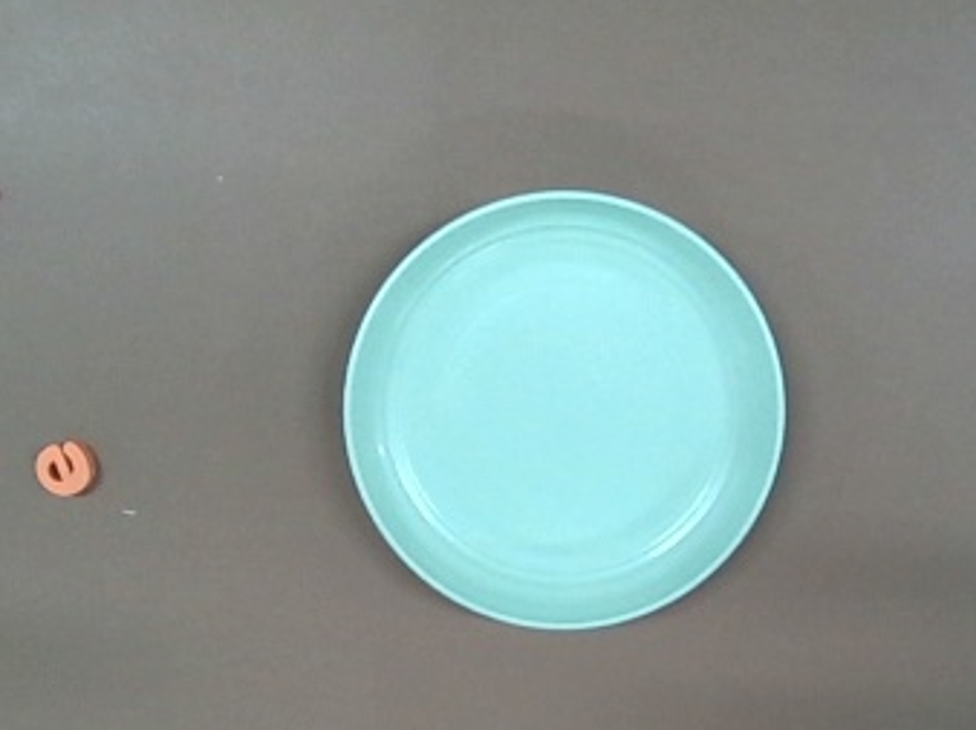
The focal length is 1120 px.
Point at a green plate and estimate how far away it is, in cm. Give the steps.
Position in the image: (564, 405)
Endpoints: (345, 411), (786, 411)
Size in the image = 786 - 345 = 441 px
True size ≈ 19.9 cm
Depth = focal length * true size / size in the image = 1120 * 19.9 / 441 = 50.5 cm
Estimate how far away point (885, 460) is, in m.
0.53
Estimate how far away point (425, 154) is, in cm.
50.2
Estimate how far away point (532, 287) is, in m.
0.51
